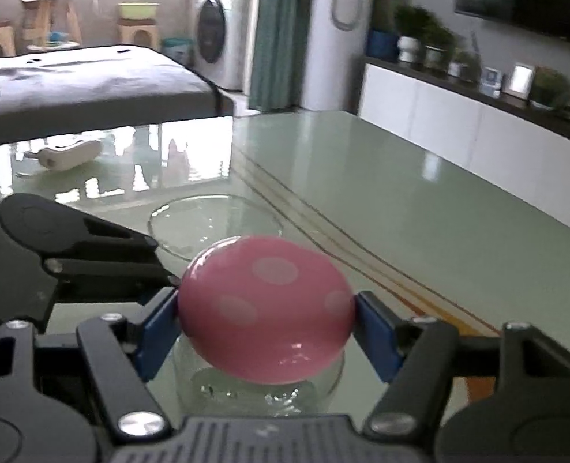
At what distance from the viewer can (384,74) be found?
258.7 cm

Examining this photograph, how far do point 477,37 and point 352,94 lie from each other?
989 millimetres

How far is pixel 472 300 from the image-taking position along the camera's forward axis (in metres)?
0.459

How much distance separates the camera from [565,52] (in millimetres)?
1908

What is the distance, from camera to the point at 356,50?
2.878m

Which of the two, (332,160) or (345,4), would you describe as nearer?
(332,160)

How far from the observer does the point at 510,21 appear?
206.4 cm

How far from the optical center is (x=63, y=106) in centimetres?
116.6

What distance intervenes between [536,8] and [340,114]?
68.77 inches

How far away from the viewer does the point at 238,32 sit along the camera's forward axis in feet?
10.875

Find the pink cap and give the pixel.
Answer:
(264, 306)

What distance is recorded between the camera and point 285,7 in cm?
288.4

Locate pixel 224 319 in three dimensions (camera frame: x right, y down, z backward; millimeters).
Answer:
(-18, 26, -128)

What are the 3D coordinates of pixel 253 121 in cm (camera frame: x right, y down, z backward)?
(-6.8, -23.8, -93.5)

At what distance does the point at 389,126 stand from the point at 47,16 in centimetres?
274.6

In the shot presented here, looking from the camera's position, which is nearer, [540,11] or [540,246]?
[540,246]

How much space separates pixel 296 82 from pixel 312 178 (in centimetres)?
268.1

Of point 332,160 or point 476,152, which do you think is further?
point 476,152
